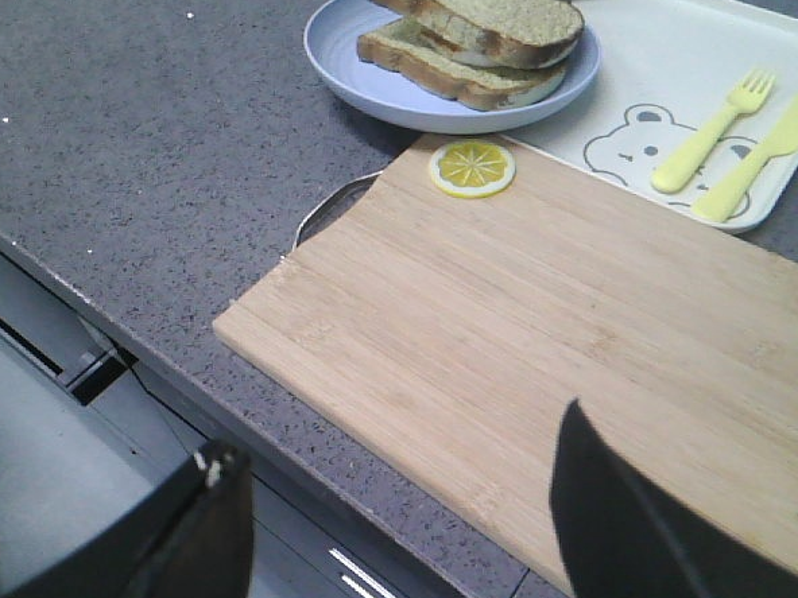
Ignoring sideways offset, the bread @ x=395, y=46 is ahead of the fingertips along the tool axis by 43.9 centimeters.
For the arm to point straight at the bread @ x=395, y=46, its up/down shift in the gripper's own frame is 7.4 centimeters up.
